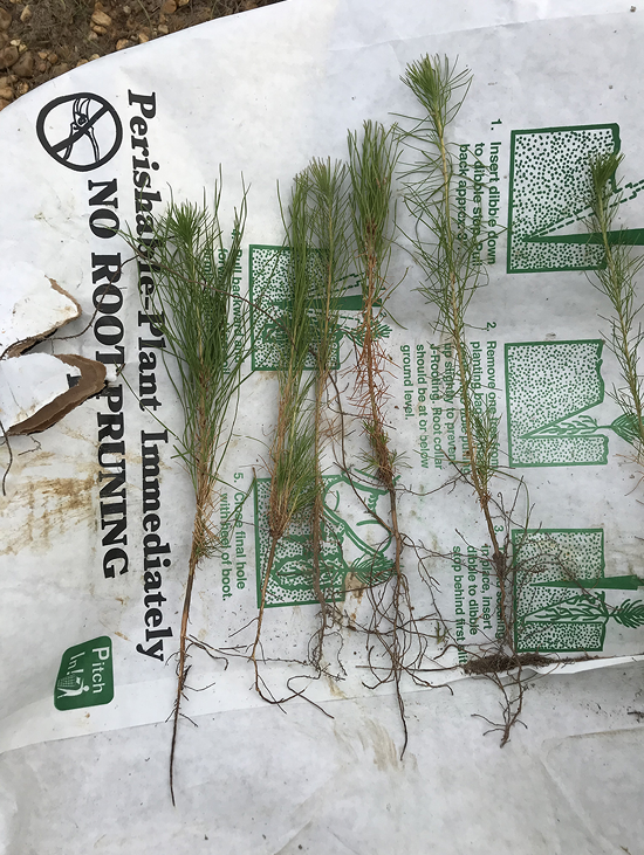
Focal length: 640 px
**Give me the longest visible dimension of the pine seedling located at (x=453, y=304). Round it.**
20 inches

